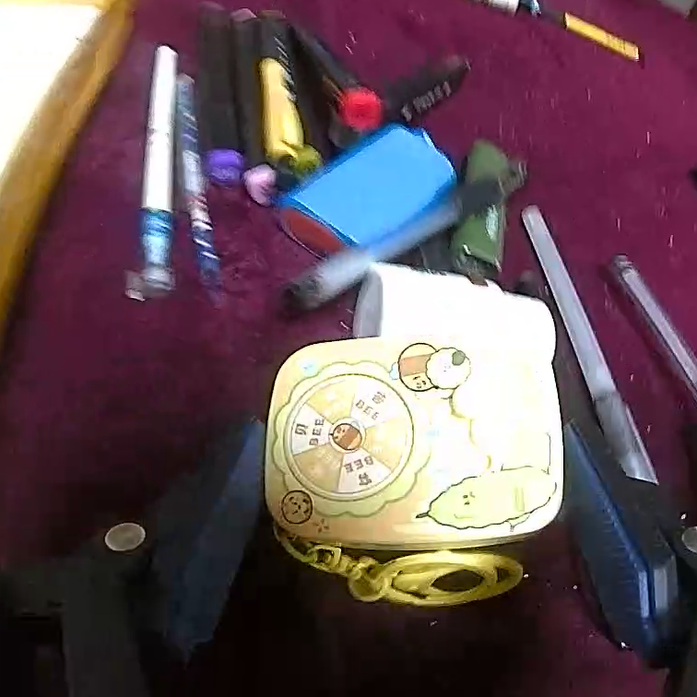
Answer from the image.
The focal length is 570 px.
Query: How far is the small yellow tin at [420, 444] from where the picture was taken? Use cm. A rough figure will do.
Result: around 10 cm
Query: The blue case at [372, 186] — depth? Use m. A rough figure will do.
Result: around 0.20 m
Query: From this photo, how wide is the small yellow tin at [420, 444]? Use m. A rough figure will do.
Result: around 0.06 m
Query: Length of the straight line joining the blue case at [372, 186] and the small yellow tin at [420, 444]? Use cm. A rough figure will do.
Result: around 12 cm
